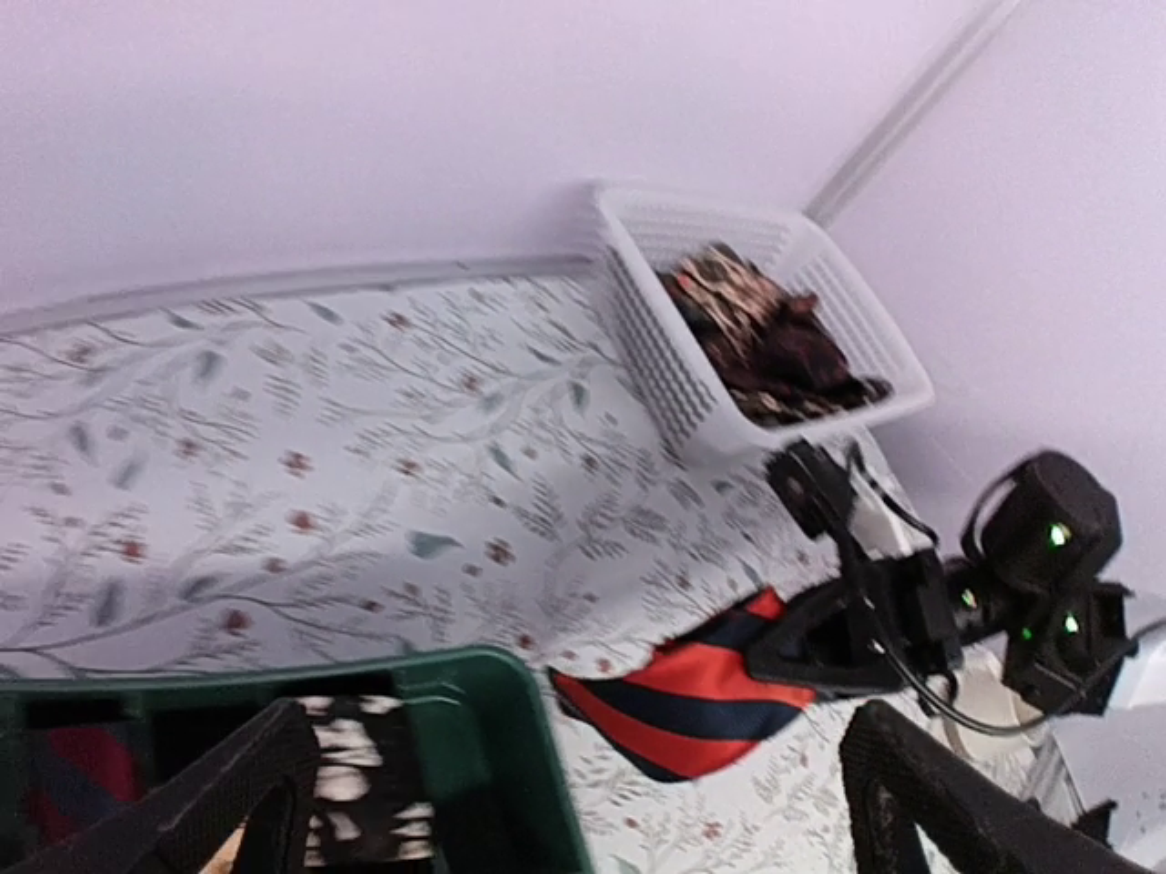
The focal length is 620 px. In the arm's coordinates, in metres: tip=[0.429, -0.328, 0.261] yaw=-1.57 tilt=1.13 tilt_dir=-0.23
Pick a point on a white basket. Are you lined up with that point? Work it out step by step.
White basket: at (665, 348)
Going straight down, the gripper lands at: (396, 778)
Offset right in the image ≈ 0.161 m
Offset up in the image ≈ 0.310 m
Image right, in the arm's axes = (cos(yaw), sin(yaw)) = (cos(-1.57), sin(-1.57)) = (0.001, -1.000)
Image up, in the arm's axes = (-sin(yaw), cos(yaw)) = (1.000, 0.001)
Move = offset right * image right + offset up * image up = 0.161 * (0.001, -1.000) + 0.310 * (1.000, 0.001) = (0.310, -0.161) m
Target = tip + move = (0.429, -0.328) + (0.310, -0.161) = (0.739, -0.489) m
Length of the move = sqrt(0.310^2 + (-0.161)^2) = 0.349 m
Lined up (within 0.02 m)? 0.349 >= 0.02, so no
